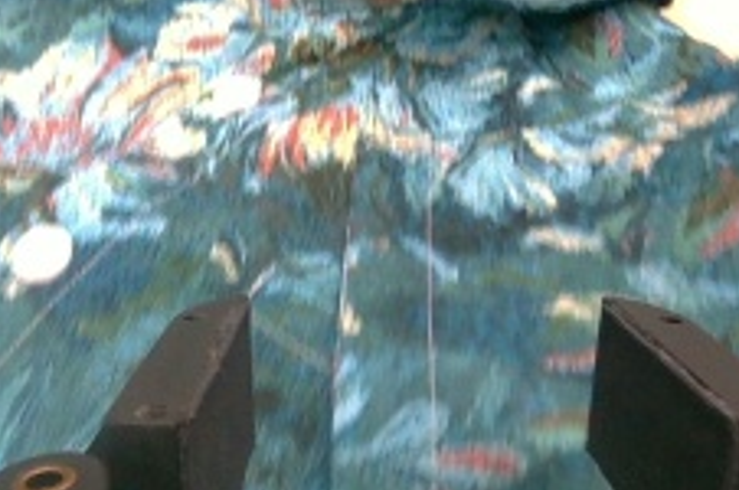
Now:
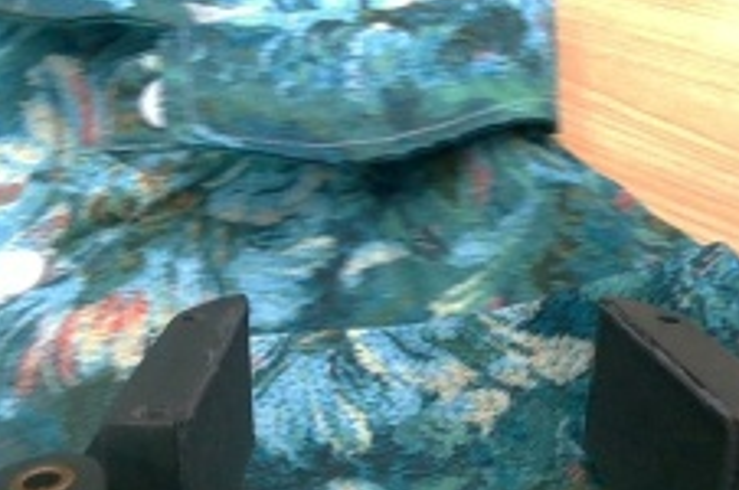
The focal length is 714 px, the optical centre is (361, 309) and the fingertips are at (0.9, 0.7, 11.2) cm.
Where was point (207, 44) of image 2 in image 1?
out of view
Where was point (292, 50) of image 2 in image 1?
out of view
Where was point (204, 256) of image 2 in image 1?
[398, 84]
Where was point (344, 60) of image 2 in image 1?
out of view
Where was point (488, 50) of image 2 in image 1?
out of view
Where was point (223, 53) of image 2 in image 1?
out of view
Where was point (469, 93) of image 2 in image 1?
out of view
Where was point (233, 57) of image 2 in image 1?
out of view
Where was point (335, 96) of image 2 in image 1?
out of view
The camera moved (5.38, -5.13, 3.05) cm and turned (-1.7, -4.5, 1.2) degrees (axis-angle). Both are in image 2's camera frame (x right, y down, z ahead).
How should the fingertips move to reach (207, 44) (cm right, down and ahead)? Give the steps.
In image 1: out of view, so can't triangulate
Estimated depth ≈ 14.9 cm
Right of the camera = (x - centre x) × depth / focal length = (207 - 361) × 14.9 / 714 = -3.2 cm
Down from the camera = (y - centre y) × depth / focal length = (44 - 309) × 14.9 / 714 = -5.5 cm
Offset = (right, down, depth) - fingertips = (-3.2, -5.5, 14.9) - (0.9, 0.7, 11.2) = (-4.1, -6.2, 3.7) cm
Is that point where the fingertips would close? no
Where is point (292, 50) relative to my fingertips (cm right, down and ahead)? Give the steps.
In image 1: out of view, so can't triangulate
Estimated depth ≈ 14.9 cm
Right of the camera = (x - centre x) × depth / focal length = (292 - 361) × 14.9 / 714 = -1.4 cm
Down from the camera = (y - centre y) × depth / focal length = (50 - 309) × 14.9 / 714 = -5.4 cm
Offset = (right, down, depth) - fingertips = (-1.4, -5.4, 14.9) - (0.9, 0.7, 11.2) = (-2.3, -6.1, 3.7) cm
Is that point where the fingertips would close? no
